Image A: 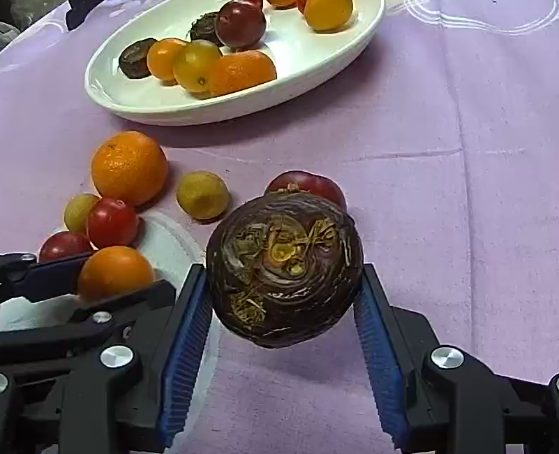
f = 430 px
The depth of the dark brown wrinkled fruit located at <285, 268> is 10.8 cm.
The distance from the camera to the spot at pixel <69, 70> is 41.7 cm.
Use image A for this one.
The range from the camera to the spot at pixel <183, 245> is 22.4 cm.
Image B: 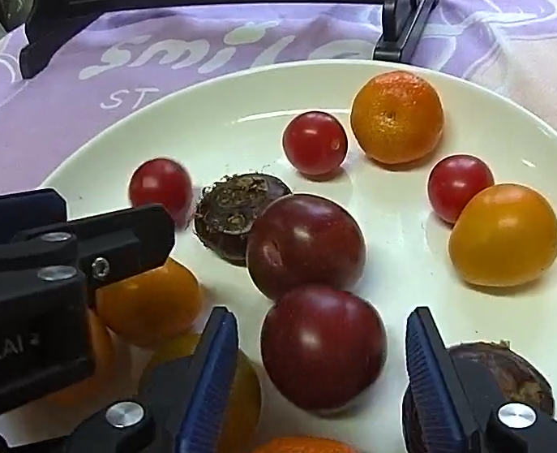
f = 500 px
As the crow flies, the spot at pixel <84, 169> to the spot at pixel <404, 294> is 16.6 cm.
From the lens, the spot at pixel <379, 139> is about 22.1 cm away.
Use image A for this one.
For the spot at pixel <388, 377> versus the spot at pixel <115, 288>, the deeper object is the spot at pixel <115, 288>.
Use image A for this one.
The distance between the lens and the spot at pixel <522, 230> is 17.7 cm.
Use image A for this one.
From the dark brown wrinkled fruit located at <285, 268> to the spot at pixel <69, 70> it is 42.9 cm.
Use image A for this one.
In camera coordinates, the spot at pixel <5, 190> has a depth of 30.0 cm.
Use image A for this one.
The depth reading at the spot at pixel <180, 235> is 22.9 cm.
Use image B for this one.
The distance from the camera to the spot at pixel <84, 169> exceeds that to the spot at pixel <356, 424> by 8.8 cm.
